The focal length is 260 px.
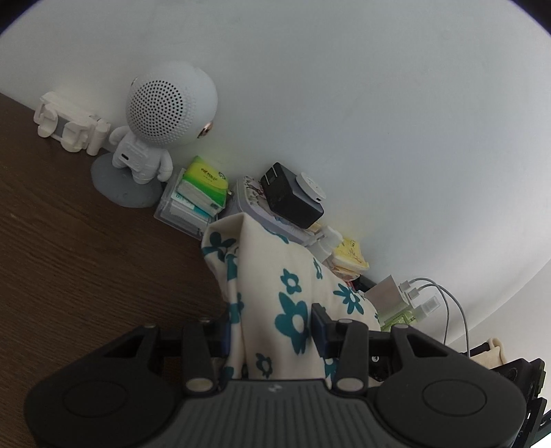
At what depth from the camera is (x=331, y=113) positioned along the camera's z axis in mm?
249

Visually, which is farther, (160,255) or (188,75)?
(160,255)

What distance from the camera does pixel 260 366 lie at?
0.117 meters

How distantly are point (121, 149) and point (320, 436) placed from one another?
0.243 metres

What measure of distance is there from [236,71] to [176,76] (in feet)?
0.262

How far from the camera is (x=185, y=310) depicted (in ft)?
0.604

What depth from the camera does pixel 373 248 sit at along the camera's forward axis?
0.409m

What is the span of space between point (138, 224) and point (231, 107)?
0.480 feet

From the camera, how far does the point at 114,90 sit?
187 mm

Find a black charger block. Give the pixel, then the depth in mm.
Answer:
(293, 203), 249 mm

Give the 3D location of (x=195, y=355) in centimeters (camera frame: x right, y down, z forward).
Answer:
(-2.6, 3.4, 7.4)

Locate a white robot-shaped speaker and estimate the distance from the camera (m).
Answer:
[162, 114], 0.159 m

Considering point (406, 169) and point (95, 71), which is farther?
point (406, 169)

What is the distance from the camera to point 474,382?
0.156 feet

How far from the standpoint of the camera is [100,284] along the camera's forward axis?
143 mm

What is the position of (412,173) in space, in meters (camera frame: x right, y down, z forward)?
(0.192, -0.109, 0.313)

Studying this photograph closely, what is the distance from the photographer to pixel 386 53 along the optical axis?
199mm

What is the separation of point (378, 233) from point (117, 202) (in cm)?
35.9

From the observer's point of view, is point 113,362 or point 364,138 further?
point 364,138

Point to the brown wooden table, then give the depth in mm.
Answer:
(69, 258), 133 mm
